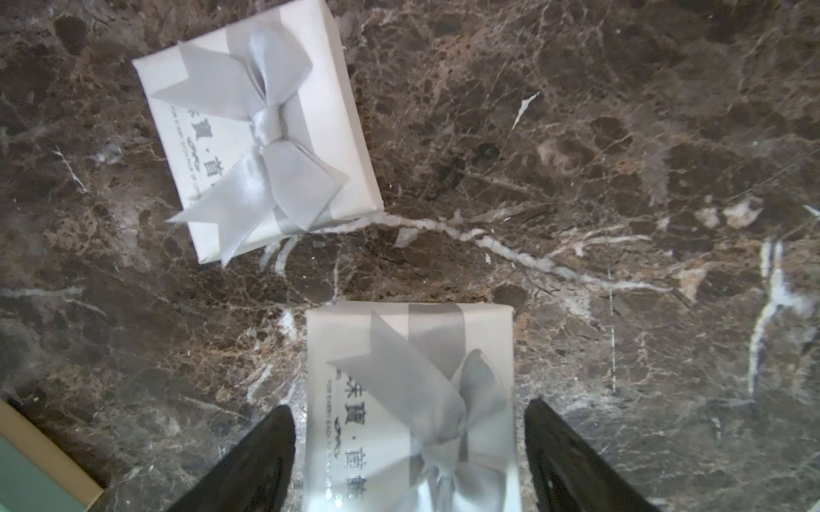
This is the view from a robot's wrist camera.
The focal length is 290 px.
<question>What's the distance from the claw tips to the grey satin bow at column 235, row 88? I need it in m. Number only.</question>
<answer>0.120</answer>
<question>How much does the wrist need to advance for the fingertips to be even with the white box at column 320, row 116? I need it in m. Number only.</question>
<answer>0.048</answer>
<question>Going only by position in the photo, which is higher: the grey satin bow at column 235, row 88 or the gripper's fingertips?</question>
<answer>the grey satin bow at column 235, row 88</answer>
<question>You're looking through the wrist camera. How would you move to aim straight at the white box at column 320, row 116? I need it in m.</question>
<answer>left by 0.032, then up by 0.083</answer>
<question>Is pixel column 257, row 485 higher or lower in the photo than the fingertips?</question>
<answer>lower</answer>
